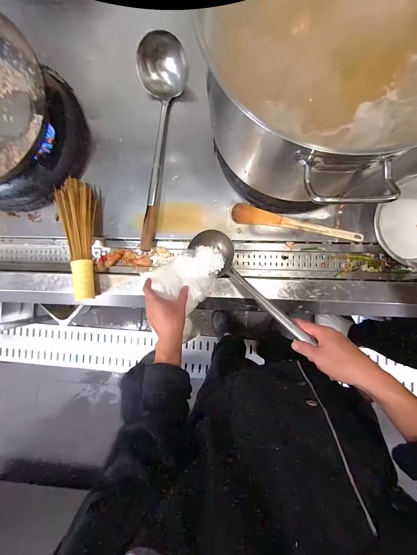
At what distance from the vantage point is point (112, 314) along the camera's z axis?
4.890 feet

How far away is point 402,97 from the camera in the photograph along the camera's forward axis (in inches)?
13.69

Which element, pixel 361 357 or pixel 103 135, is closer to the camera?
pixel 361 357

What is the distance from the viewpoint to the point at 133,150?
662 millimetres

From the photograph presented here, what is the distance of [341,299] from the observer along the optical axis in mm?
573

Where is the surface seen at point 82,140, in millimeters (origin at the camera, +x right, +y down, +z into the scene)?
(-338, -369, 635)

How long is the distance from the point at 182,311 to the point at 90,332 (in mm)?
1139

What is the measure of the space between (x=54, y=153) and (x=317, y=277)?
29.16 inches

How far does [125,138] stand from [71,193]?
0.726 feet

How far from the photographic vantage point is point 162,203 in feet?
2.077

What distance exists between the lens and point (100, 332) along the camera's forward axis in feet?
4.602

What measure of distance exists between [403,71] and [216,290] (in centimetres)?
49.6

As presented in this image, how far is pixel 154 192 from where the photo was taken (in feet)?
2.032

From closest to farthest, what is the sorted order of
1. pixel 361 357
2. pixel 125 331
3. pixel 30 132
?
pixel 361 357
pixel 30 132
pixel 125 331

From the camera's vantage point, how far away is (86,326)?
1.388m

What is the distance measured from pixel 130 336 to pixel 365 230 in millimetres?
1265

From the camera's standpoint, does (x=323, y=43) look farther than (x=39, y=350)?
No

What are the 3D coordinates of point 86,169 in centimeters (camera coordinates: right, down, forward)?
(-34.0, -30.0, 65.6)

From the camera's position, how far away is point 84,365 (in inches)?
55.45

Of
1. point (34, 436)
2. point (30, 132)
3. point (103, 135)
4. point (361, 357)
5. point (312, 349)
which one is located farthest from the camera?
point (34, 436)

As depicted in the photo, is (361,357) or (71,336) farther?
(71,336)

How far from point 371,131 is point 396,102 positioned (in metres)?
0.057

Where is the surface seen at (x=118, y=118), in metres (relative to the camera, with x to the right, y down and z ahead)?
(-0.245, -0.437, 0.646)
